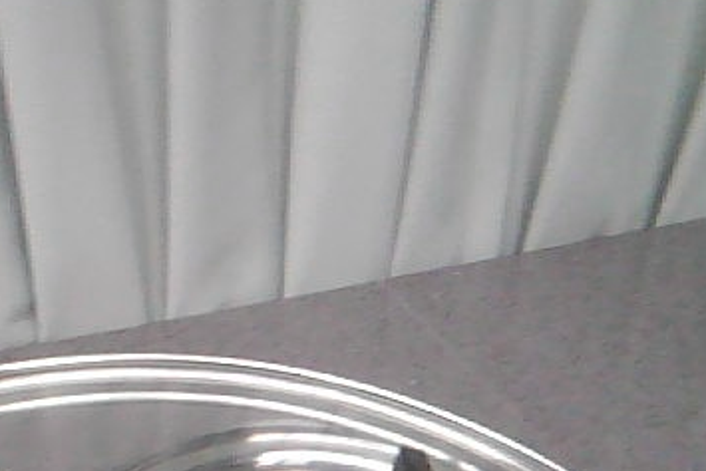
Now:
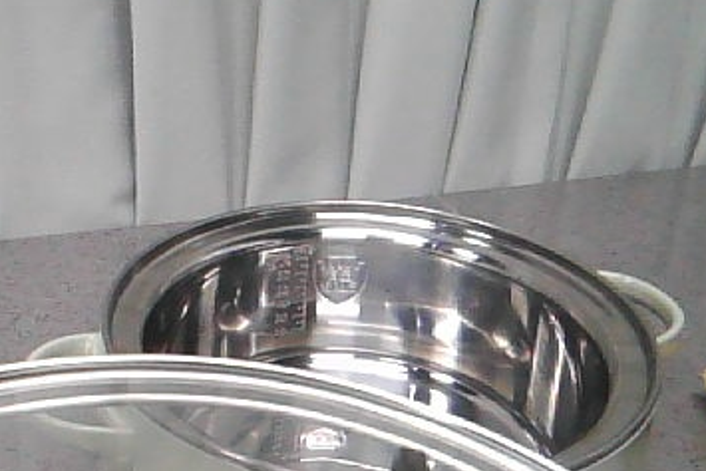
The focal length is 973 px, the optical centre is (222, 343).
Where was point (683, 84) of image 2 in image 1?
[649, 140]
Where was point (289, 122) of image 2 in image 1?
[212, 215]
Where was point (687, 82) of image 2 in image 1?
[654, 137]
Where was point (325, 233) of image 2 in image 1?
[258, 452]
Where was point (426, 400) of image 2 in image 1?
out of view
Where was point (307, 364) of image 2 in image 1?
out of view
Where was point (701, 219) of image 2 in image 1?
[675, 300]
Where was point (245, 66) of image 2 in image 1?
[157, 159]
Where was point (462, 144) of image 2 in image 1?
[409, 222]
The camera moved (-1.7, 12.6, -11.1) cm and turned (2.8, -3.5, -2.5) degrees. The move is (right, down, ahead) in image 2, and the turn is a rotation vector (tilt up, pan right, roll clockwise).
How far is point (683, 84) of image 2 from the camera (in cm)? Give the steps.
Match in image 1: (649, 140)
Lens distortion: small
Without the rotation = (649, 140) rotated by (-2.8, 3.5, 2.5) degrees = (726, 204)
Parallax in y = 204 - 84 = 120 px
Pixels from centre = 204 - 343 = -139 px
Depth = (focal length * move down - pixels from centre * move ahead) / parallax = (973 * 12.6 - (-139) * (-11.1)) / 120 = (12259.8 - 1542.9) / 120 = 10716.9 / 120 = 89.3 cm
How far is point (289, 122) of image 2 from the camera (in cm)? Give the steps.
Match in image 1: (212, 215)
Lens distortion: small
Without the rotation = (212, 215) rotated by (-2.8, 3.5, 2.5) degrees = (276, 264)
Parallax in y = 264 - 122 = 142 px
Pixels from centre = 264 - 343 = -79 px
Depth = (focal length * move down - pixels from centre * move ahead) / parallax = (973 * 12.6 - (-79) * (-11.1)) / 142 = (12259.8 - 876.9) / 142 = 11382.9 / 142 = 80.2 cm
